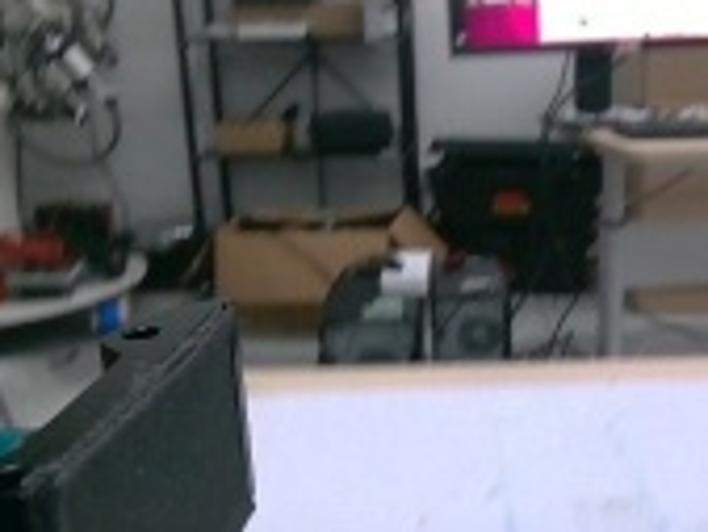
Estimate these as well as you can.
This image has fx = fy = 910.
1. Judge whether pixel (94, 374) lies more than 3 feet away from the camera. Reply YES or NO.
YES.
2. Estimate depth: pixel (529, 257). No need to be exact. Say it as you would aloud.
Nine feet.
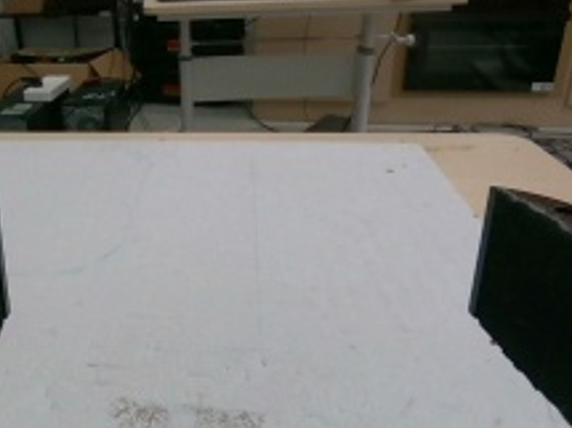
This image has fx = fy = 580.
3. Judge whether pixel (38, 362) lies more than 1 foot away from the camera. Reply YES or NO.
NO.
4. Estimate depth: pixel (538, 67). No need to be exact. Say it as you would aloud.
Nine feet.
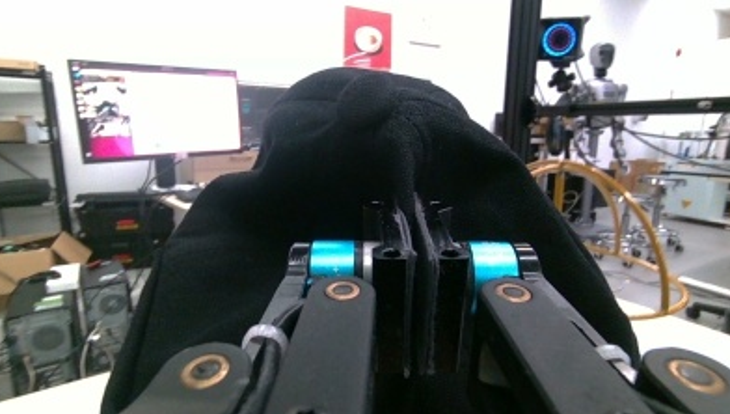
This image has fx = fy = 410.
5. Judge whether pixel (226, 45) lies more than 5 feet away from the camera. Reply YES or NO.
YES.
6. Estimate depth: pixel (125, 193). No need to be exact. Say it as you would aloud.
Eight feet.
